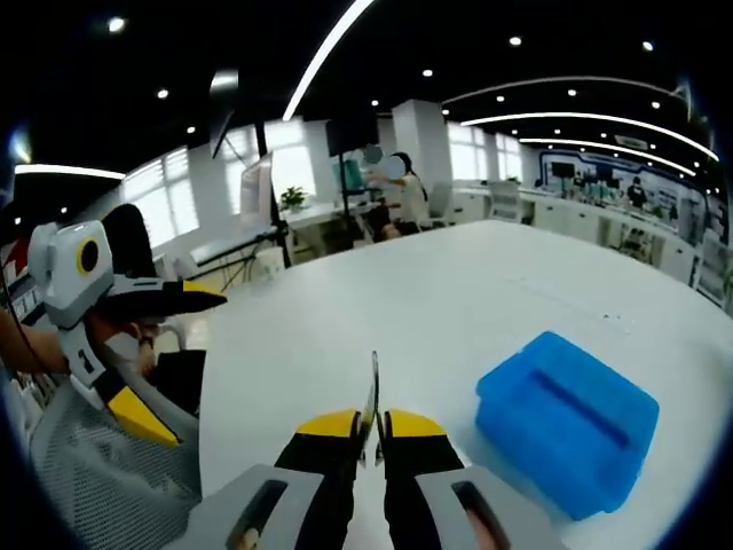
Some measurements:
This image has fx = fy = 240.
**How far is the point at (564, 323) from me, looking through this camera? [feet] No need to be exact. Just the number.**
1

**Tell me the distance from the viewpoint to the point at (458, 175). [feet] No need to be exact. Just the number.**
15

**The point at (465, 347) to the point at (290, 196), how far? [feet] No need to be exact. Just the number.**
10

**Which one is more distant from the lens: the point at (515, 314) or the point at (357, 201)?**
point at (357, 201)

